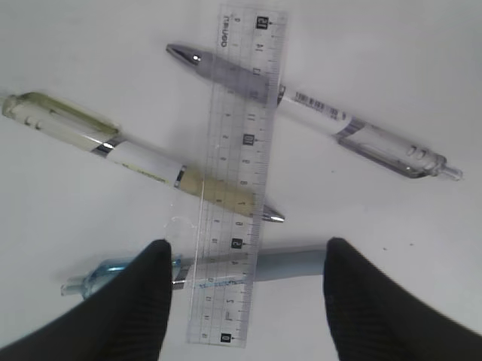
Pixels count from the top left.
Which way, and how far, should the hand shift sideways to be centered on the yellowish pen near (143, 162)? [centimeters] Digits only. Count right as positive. -4.6
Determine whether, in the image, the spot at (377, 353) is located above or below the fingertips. below
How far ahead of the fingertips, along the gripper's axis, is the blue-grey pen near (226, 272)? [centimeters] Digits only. 4.4
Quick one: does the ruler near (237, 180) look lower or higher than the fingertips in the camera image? higher
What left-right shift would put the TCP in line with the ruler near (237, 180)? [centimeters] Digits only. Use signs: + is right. -0.4
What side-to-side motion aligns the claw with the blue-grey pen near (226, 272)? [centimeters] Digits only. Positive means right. -1.0
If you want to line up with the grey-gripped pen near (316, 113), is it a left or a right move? right
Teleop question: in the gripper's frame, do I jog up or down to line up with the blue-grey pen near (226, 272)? down
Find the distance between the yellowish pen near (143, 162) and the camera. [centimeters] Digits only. 16.3
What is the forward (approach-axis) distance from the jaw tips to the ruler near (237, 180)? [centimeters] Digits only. 5.2
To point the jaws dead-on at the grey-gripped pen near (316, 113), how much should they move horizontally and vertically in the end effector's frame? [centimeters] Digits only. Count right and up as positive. [3.0, 3.8]
